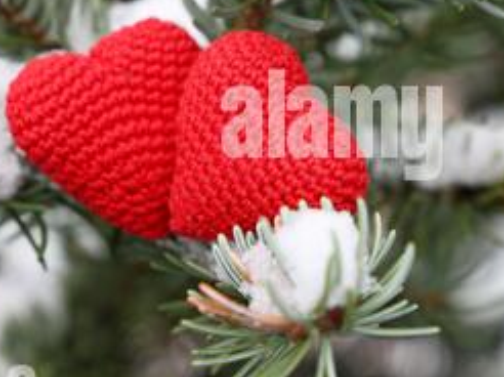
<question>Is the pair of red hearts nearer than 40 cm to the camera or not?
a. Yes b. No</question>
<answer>b</answer>
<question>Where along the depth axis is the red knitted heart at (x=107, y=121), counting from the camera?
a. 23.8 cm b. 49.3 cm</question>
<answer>b</answer>
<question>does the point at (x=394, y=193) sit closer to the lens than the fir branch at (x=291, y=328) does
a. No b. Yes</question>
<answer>a</answer>
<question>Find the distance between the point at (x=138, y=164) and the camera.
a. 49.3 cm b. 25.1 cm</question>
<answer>a</answer>
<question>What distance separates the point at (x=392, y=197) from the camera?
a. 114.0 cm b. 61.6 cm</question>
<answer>b</answer>
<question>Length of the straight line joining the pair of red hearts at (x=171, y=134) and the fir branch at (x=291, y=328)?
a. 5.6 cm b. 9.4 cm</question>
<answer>b</answer>
